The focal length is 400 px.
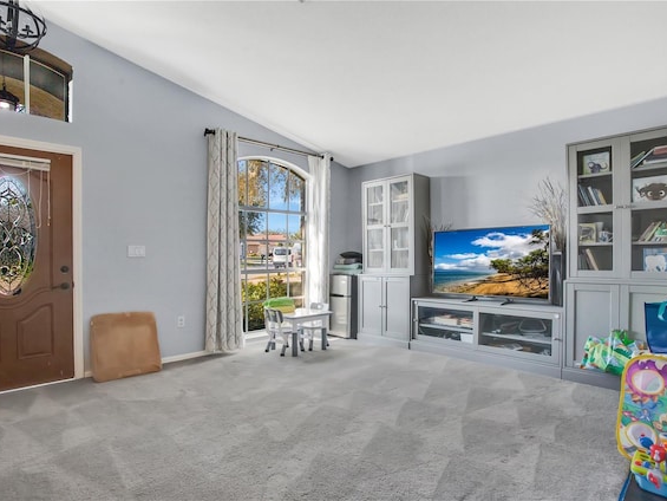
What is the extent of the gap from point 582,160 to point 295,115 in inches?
118

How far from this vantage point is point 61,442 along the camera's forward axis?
2.33 m

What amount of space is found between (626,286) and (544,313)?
2.27 ft

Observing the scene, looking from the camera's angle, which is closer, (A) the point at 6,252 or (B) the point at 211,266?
(A) the point at 6,252

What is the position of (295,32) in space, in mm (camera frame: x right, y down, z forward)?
(-299, -1724, 3131)

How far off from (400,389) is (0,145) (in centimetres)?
388

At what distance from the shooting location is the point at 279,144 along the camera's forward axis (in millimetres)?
5228

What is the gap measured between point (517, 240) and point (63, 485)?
4.02 m

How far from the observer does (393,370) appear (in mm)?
3796

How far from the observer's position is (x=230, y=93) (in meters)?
4.37

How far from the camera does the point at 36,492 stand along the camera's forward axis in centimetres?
184

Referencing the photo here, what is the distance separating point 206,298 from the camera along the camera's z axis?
4440 millimetres

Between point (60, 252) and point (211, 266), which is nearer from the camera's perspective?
point (60, 252)

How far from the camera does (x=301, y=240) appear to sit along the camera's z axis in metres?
5.58

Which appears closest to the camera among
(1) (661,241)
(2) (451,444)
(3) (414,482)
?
(3) (414,482)

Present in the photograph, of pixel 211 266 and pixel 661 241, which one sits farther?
pixel 211 266

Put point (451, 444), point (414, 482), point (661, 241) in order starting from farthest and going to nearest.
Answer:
point (661, 241)
point (451, 444)
point (414, 482)

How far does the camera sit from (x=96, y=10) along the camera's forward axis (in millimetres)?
3199

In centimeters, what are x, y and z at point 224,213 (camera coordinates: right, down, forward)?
(-122, -42, 446)

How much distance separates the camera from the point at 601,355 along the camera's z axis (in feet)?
10.2

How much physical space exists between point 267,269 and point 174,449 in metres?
3.05

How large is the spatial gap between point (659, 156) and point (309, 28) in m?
2.92

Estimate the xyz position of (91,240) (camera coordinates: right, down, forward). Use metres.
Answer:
(-2.25, -0.09, 3.68)
